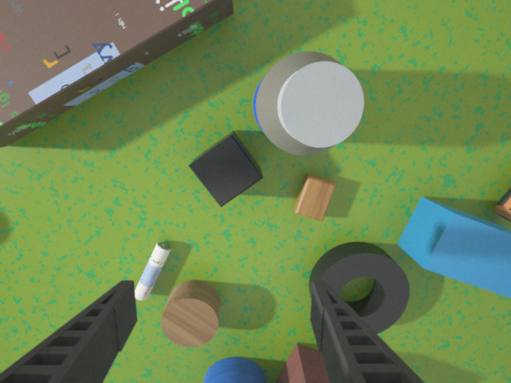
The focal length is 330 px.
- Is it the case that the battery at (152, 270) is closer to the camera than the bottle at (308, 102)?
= no
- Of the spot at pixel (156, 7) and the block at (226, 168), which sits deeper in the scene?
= block at (226, 168)
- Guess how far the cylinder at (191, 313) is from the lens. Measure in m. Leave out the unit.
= 0.220
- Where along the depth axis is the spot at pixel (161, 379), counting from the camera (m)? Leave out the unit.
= 0.262
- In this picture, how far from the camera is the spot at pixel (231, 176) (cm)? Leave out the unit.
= 18.9
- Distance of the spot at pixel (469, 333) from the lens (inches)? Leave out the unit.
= 10.3
